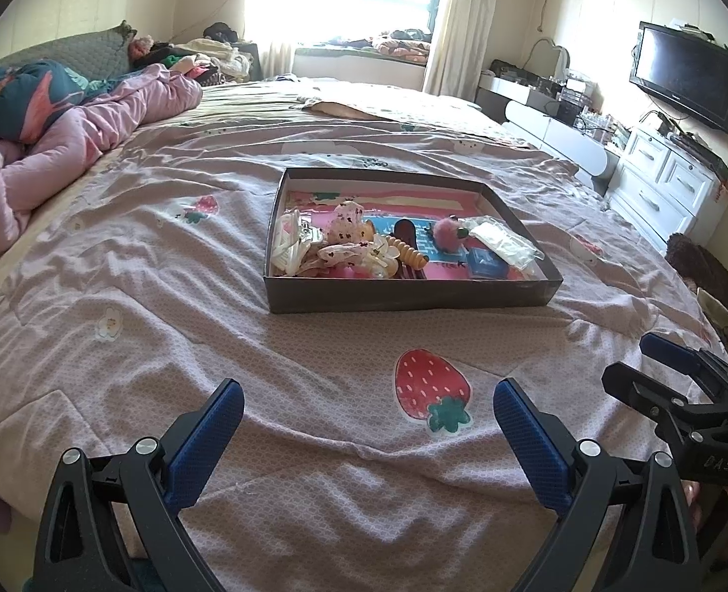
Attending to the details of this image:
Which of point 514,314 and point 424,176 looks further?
point 424,176

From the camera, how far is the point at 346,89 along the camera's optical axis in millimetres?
1196

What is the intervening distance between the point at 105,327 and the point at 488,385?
0.330 meters

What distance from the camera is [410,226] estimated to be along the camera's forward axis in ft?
1.077

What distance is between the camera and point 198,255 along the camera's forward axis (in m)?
0.284

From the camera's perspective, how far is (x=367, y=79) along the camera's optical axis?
90.64 inches

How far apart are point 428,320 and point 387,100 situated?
1.175 meters

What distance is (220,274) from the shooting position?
27.1 centimetres

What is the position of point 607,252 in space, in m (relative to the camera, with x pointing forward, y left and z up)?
(0.404, -0.419, 0.076)

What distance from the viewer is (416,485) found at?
0.161 metres

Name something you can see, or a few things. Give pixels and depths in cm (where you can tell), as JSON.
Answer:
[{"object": "ribbed amber banana clip", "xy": [410, 252], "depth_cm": 29.6}, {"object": "small blue box", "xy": [487, 266], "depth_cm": 30.1}, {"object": "shallow dark-grey cardboard tray", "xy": [407, 300], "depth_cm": 26.2}, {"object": "fuzzy pink pompom", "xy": [447, 232], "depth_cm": 32.7}, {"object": "pink quilted bedspread", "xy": [168, 340], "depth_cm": 19.9}, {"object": "crinkled clear plastic bag", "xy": [507, 242]}]

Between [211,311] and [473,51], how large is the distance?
9.989ft

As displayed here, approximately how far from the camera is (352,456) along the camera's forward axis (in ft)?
0.561

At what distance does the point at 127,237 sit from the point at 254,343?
0.252 meters

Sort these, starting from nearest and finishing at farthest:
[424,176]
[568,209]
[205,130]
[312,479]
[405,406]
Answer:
1. [312,479]
2. [405,406]
3. [424,176]
4. [568,209]
5. [205,130]

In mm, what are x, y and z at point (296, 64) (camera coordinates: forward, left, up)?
(2132, 609, 2062)

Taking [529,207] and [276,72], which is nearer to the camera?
[529,207]

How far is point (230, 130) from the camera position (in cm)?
57.2
